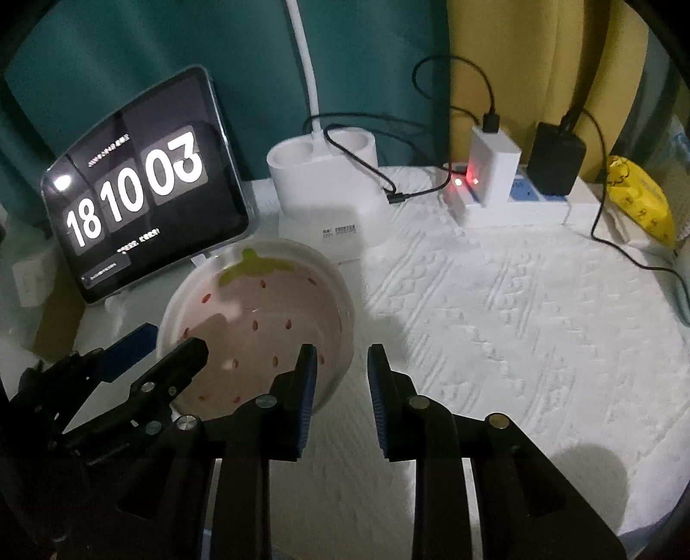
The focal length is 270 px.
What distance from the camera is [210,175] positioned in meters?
0.199

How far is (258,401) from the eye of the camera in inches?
3.03

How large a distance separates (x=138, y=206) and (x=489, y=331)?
0.319m

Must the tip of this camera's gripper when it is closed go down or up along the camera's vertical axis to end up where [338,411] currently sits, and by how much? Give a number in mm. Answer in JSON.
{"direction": "down", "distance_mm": 45}

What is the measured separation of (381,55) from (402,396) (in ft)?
0.893

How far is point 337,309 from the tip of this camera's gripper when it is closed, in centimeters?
2.4

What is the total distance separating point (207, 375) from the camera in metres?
0.148

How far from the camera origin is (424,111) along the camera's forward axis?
22.6 cm

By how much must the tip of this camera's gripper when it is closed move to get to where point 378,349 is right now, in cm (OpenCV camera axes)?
(1.5, -0.6, -1.4)

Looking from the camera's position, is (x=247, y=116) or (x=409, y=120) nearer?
(x=247, y=116)

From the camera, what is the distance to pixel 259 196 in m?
0.272

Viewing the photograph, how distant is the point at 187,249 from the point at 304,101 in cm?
17.2

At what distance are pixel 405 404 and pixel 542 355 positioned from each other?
5.56 inches

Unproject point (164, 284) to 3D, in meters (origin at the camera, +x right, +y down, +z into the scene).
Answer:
(-0.180, 0.004, 0.227)

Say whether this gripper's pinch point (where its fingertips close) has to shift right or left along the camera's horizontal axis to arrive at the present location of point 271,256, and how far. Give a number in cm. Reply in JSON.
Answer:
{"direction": "left", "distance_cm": 4.6}

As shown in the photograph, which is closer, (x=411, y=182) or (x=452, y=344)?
(x=452, y=344)

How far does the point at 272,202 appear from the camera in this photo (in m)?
0.265

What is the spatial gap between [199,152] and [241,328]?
0.511ft

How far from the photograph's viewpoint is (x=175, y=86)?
0.154 metres

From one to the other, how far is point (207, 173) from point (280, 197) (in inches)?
2.79

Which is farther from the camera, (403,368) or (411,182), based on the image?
(411,182)

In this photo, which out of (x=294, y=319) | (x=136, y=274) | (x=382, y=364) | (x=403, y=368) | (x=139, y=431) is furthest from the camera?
(x=136, y=274)

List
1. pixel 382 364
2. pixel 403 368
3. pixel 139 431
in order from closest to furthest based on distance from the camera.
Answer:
pixel 139 431 < pixel 382 364 < pixel 403 368

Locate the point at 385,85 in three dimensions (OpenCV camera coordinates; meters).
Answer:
(0.042, -0.190, 0.205)

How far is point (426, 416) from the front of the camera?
0.070 meters

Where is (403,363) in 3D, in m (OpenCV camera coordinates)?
(0.040, 0.054, 0.163)

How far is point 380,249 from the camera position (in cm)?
21.5
